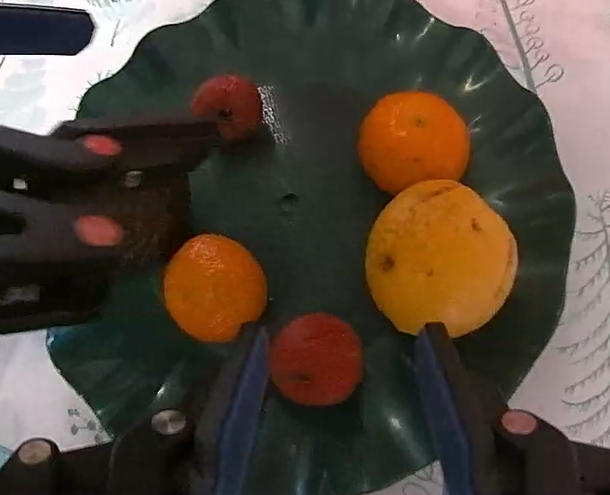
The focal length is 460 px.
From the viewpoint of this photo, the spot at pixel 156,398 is 0.174 m away.
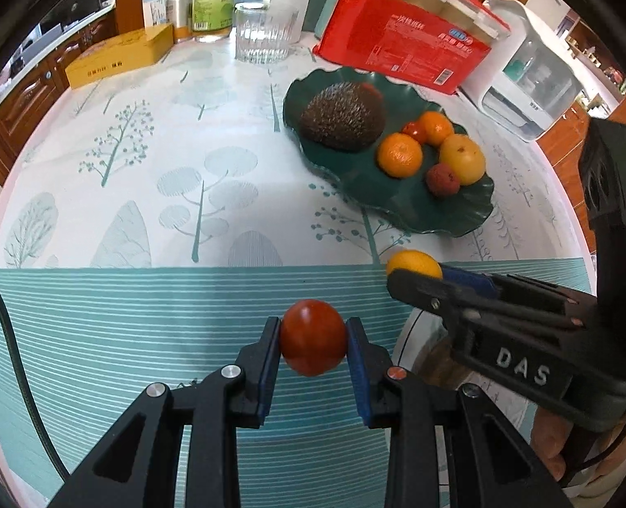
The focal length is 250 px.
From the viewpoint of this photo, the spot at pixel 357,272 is 0.176 m away.
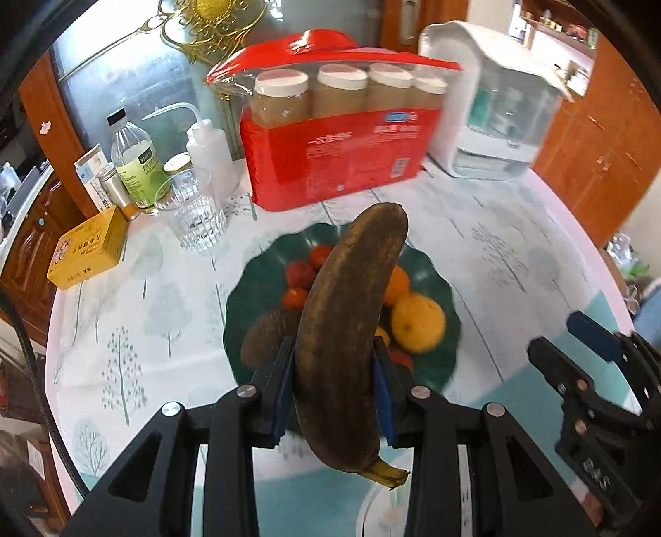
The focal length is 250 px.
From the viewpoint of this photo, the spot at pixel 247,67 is 0.168 m away.
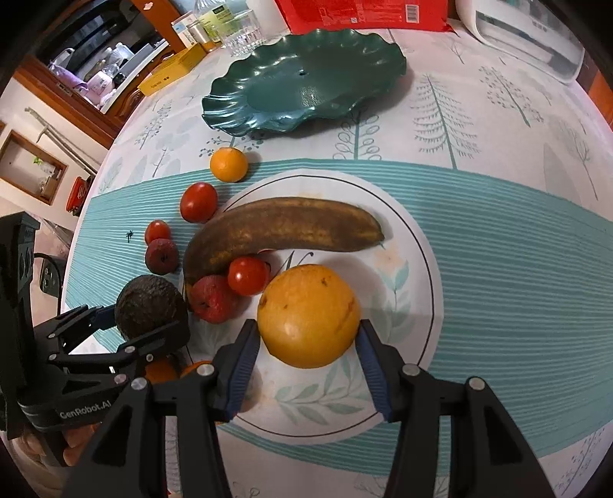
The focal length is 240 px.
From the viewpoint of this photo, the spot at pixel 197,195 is 0.172 m away.
